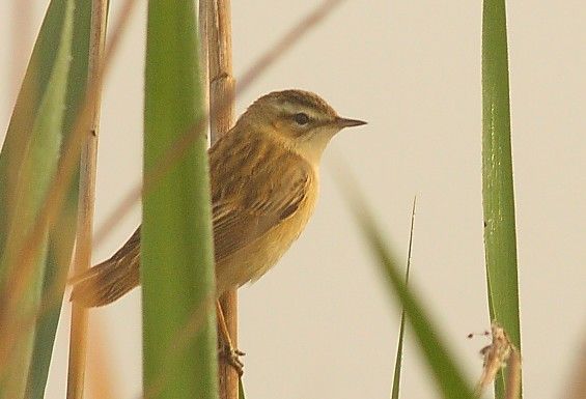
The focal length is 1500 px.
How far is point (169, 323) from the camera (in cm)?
48.4
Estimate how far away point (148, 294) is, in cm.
48.6
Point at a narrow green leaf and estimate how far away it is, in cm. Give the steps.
Position in the image: (413, 309)
Edge pixels: (346, 174), (461, 398)
Size in pixels = √((461 - 346)² + (398 - 174)²) = 252 px
Real size ≈ 7.6 cm
Depth = focal length × real size / size in pixels = 1500 × 7.6 / 252 = 45.2 cm
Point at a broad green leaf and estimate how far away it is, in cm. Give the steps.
Position in the image: (64, 218)
Edge pixels: (39, 398), (83, 0)
Size in pixels = √((83 - 39)² + (398 - 0)²) = 400 px
Real size ≈ 15.2 cm
Depth = focal length × real size / size in pixels = 1500 × 15.2 / 400 = 57.0 cm
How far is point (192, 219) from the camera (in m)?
0.486
